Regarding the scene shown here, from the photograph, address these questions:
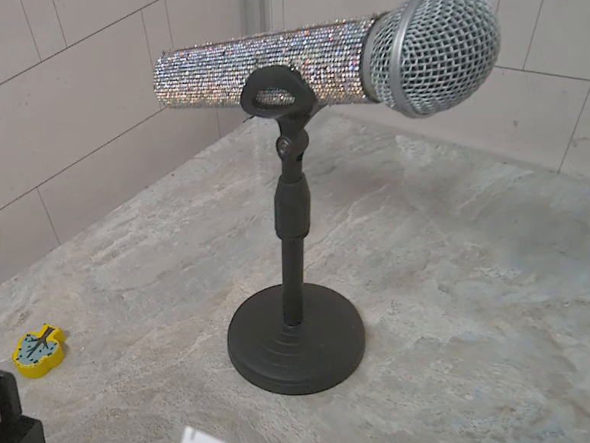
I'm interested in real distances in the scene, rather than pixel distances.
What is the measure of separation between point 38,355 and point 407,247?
0.372 meters

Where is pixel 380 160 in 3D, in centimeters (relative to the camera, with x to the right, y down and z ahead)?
(8.7, -5.8, 67.5)

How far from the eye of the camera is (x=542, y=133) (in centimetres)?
65.0

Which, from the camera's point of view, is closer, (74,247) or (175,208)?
(74,247)

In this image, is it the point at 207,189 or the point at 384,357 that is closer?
the point at 384,357

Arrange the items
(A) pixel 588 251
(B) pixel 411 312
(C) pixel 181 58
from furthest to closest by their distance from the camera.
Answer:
1. (A) pixel 588 251
2. (B) pixel 411 312
3. (C) pixel 181 58

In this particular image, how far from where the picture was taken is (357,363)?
1.463 feet

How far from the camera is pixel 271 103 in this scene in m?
0.341

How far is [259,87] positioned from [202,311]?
0.235 m

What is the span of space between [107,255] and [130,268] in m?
0.042

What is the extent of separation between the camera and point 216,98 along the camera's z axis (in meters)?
0.369

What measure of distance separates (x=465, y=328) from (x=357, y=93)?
0.817ft

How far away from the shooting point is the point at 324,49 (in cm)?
30.5

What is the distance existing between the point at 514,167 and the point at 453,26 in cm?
40.3

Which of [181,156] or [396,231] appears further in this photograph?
[181,156]

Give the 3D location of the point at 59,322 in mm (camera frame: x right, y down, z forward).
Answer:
(-243, 94, 494)

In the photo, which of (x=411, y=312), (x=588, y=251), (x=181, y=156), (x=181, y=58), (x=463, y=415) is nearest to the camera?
(x=181, y=58)

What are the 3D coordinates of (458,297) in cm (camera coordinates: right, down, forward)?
(13.3, 6.6, 50.4)

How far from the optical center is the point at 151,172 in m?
0.755

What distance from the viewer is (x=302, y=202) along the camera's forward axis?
38.2 cm

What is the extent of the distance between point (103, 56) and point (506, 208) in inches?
18.42

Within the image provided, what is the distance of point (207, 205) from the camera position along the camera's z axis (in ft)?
2.085

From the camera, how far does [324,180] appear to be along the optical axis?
65.6 centimetres
